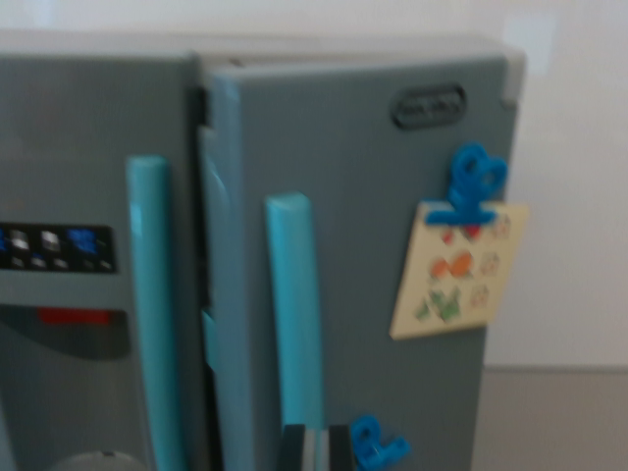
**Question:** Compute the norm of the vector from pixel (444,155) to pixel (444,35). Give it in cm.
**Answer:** Looks like 29.8 centimetres.

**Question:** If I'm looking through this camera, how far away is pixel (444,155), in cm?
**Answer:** 30.3 centimetres.

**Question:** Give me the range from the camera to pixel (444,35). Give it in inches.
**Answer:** 21.9 inches.

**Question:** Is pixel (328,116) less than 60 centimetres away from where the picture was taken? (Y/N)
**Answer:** Y.

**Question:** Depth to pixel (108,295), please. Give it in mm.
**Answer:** About 333 millimetres.

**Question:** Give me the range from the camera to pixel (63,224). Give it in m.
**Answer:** 0.317 metres or so.

